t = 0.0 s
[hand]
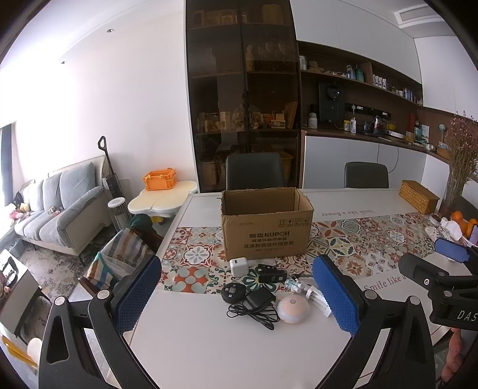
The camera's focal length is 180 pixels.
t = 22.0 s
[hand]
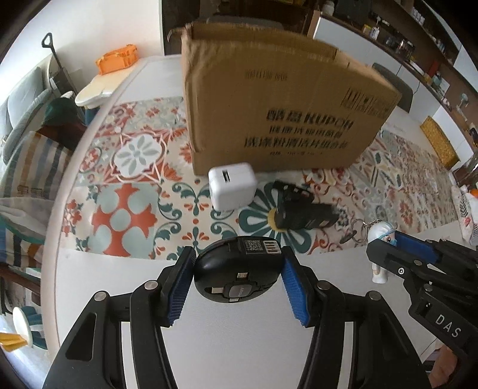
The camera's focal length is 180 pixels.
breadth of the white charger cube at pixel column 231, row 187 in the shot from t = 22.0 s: 0.045 meters
